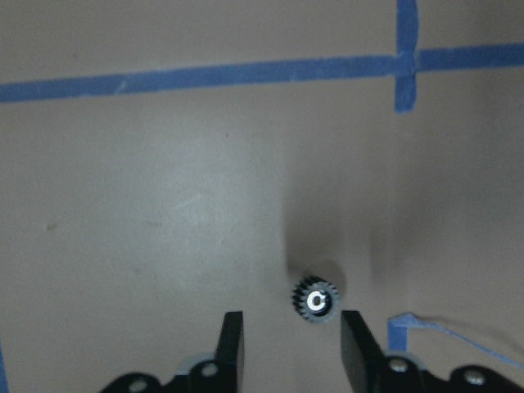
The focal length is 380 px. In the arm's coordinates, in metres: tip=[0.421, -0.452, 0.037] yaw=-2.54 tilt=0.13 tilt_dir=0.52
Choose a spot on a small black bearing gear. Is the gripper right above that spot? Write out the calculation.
Small black bearing gear: at (315, 296)
Where the gripper would land: (296, 299)
Offset right in the picture ≈ 0.010 m
Offset up in the picture ≈ 0.002 m
Picture right, in the arm's axes = (cos(yaw), sin(yaw)) = (cos(-2.54), sin(-2.54)) = (-0.824, -0.566)
Picture up, in the arm's axes = (-sin(yaw), cos(yaw)) = (0.566, -0.824)
Move = offset right × picture right + offset up × picture up = 0.010 × (-0.824, -0.566) + 0.002 × (0.566, -0.824) = (-0.007, -0.007) m
Target = tip + move = (0.421, -0.452) + (-0.007, -0.007) = (0.414, -0.459) m
Length of the move = √((-0.007)² + (-0.007)²) = 0.010 m
Lined up (within 0.02 m)? 0.010 < 0.02, so yes
